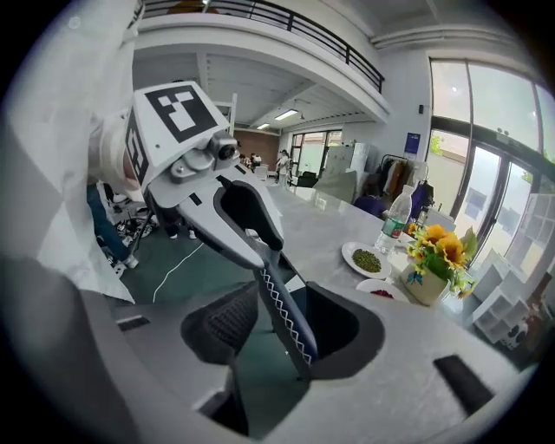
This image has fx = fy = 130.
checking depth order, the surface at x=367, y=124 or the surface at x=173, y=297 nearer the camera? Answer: surface at x=173, y=297
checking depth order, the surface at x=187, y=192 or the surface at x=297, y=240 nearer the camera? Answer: surface at x=187, y=192
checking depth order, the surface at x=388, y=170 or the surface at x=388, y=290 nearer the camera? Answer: surface at x=388, y=290
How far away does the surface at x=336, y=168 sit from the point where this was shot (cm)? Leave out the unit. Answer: 337.9
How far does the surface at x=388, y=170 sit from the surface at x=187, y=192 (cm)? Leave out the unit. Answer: 333.1
